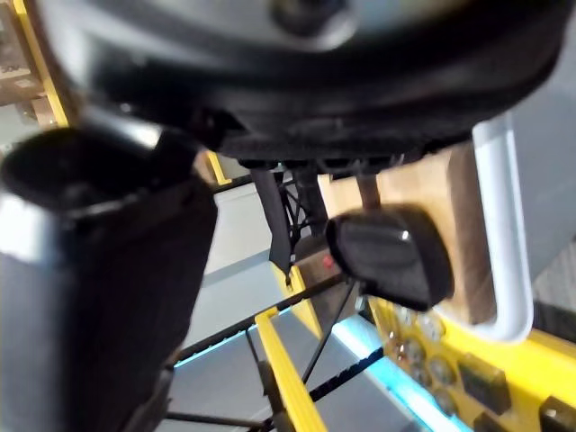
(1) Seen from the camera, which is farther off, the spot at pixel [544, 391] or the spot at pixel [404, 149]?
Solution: the spot at pixel [544, 391]
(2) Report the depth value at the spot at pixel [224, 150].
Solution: 65 mm
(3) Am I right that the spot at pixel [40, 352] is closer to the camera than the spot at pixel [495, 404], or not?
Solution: yes
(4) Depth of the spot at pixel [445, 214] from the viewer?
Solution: 338 mm
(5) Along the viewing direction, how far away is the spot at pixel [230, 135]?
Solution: 59 mm
